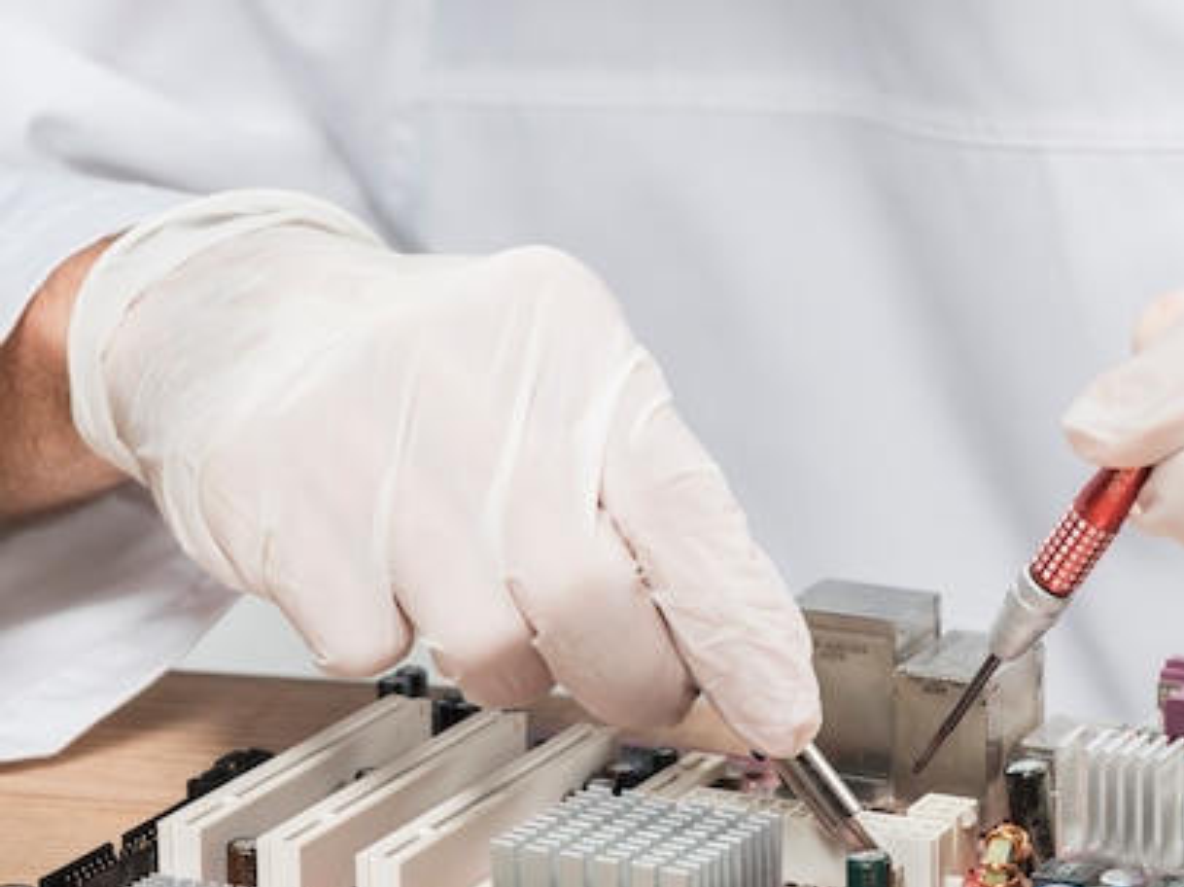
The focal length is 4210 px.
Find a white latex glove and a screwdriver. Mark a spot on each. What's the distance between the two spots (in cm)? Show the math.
White latex glove: at (433, 462), depth ≈ 67.8 cm
Screwdriver: at (1100, 509), depth ≈ 66.8 cm
Gap across the image ≈ 10.7 cm
Depth gap = 67.8 - 66.8 = 1.0 cm
Distance = sqrt(gap across the image^2 + depth gap^2) = sqrt(10.7^2 + 1.0^2) = 10.7 cm
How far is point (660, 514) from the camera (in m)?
0.676
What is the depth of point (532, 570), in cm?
67.1
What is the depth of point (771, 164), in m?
0.813
